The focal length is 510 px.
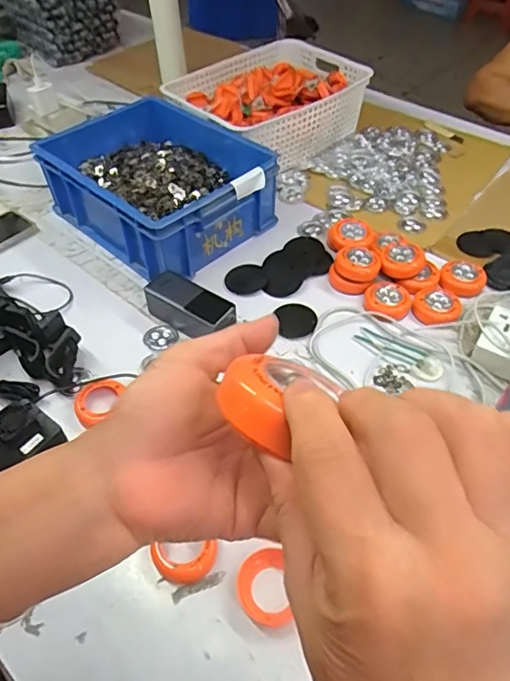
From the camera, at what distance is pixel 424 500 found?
14.1cm

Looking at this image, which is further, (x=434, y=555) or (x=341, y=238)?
(x=341, y=238)

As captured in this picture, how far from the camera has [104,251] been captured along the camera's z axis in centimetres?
85.6

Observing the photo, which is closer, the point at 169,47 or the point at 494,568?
the point at 494,568

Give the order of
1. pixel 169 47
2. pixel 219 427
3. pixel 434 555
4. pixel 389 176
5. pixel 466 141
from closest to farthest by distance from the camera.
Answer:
pixel 434 555 < pixel 219 427 < pixel 389 176 < pixel 466 141 < pixel 169 47

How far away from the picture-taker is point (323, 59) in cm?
110.2

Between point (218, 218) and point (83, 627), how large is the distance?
547mm

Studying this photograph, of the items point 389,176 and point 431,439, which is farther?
point 389,176

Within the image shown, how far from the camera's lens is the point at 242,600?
489 millimetres

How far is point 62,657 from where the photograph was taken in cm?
46.8

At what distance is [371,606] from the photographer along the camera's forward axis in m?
0.134

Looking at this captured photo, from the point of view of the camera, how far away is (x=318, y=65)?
1.120m

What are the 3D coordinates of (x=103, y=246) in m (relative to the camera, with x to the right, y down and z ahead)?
(-0.259, -0.161, 0.874)

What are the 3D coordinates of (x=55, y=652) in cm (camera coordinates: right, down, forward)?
(-18.4, 28.7, 47.0)

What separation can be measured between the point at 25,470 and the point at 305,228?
28.75 inches

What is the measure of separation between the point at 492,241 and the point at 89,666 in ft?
2.687

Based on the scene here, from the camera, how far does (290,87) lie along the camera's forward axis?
1.068 metres

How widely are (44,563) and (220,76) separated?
1109 millimetres

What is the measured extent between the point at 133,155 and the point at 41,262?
0.272 m

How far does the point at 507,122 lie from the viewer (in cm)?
114.4

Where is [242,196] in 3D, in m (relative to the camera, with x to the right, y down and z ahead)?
(-0.019, -0.220, 0.781)

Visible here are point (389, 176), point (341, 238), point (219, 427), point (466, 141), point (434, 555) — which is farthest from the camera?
point (466, 141)

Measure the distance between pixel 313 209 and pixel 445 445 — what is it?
2.724 feet
